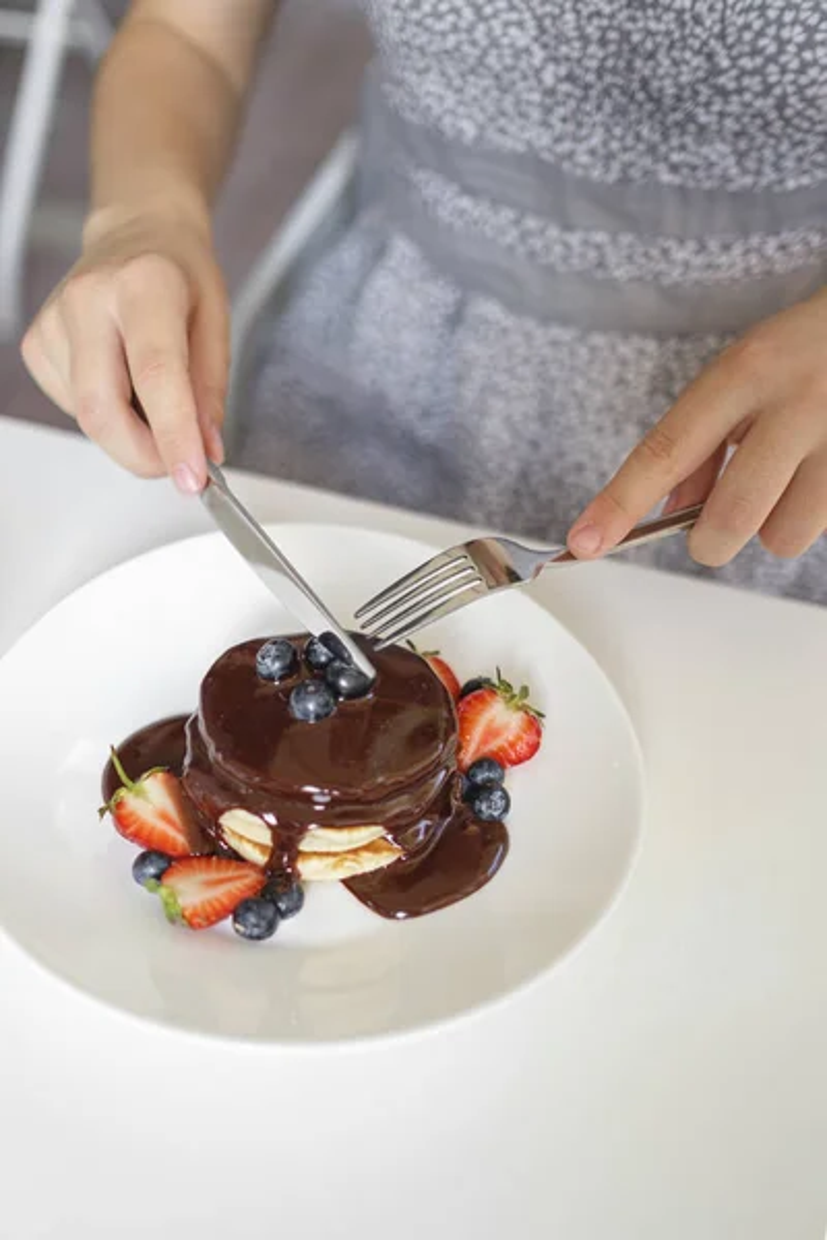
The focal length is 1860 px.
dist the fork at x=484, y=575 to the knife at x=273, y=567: 9 centimetres
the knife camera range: 74 centimetres
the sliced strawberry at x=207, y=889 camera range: 72 centimetres
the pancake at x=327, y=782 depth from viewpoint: 73 centimetres
